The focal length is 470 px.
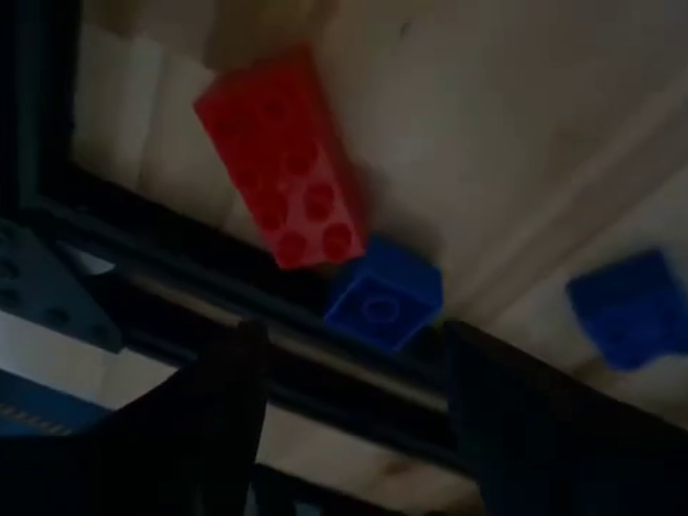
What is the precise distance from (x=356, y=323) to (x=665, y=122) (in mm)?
110

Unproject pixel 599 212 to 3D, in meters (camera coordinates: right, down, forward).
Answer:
(0.081, -0.014, 0.150)

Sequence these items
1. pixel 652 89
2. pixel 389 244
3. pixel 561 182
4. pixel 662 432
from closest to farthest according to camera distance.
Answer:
pixel 662 432
pixel 652 89
pixel 561 182
pixel 389 244

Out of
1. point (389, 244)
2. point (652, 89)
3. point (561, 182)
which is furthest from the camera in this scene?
point (389, 244)

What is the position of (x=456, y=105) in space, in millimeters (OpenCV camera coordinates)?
(32, -43, 133)

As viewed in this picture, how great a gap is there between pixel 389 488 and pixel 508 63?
0.866ft

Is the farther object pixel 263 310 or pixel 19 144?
pixel 263 310

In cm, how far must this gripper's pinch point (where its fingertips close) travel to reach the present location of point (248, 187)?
5.6

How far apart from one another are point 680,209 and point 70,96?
7.50 inches

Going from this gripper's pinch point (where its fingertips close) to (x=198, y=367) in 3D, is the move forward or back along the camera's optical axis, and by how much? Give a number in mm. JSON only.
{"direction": "back", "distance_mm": 34}

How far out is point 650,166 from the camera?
13.8 cm

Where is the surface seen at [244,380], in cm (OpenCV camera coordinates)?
(-1.7, 2.0, 7.6)

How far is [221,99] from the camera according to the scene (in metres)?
0.118

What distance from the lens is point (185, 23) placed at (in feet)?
0.409

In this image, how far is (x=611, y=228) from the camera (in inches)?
6.05

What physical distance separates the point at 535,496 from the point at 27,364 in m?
0.262

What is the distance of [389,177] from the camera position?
15.1 centimetres

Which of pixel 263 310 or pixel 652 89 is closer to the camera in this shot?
pixel 652 89

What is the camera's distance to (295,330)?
0.579 feet

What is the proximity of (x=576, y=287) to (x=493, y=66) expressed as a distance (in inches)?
3.43

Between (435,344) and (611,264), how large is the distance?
0.230ft

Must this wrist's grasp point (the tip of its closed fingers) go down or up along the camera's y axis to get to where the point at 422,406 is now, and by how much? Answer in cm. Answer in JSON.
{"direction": "down", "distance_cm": 5.1}

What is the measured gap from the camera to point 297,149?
0.124 meters

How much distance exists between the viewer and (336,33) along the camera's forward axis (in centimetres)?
12.4

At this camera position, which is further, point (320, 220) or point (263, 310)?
point (263, 310)

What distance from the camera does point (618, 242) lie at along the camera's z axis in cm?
15.7

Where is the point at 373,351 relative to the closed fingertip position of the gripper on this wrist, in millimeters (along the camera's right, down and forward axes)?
(6, 17, 73)
